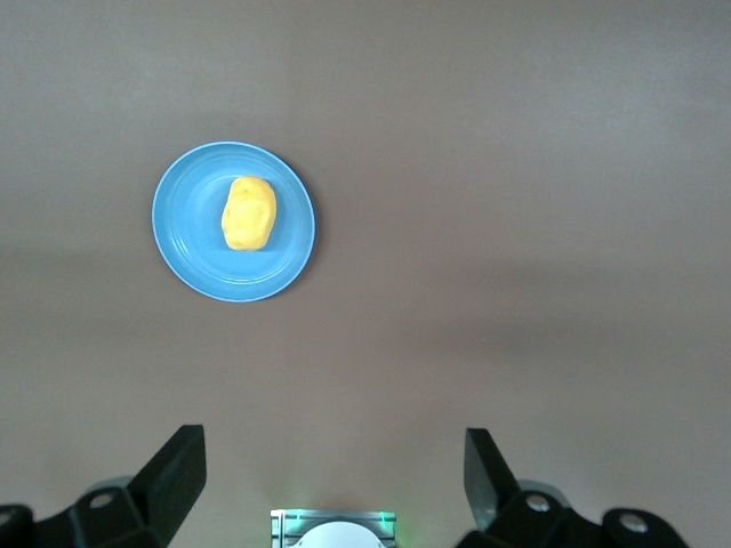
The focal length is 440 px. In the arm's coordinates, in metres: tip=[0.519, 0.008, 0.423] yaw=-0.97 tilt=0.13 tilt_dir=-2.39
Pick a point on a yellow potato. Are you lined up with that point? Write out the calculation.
Yellow potato: at (249, 211)
Spot straight below the gripper: (349, 243)
Offset right in the picture: about -0.115 m
Offset up in the picture: about 0.047 m
Picture right, in the arm's axes = (cos(yaw), sin(yaw)) = (cos(-0.97), sin(-0.97)) = (0.565, -0.825)
Picture up, in the arm's axes = (-sin(yaw), cos(yaw)) = (0.825, 0.565)
Move = offset right * picture right + offset up * picture up = -0.115 * (0.565, -0.825) + 0.047 * (0.825, 0.565) = (-0.026, 0.121) m
Goal = tip + move = (0.519, 0.008) + (-0.026, 0.121) = (0.493, 0.129) m
Length of the move = sqrt((-0.026)^2 + 0.121^2) = 0.124 m
Lined up (within 0.02 m)? 0.124 >= 0.02, so no
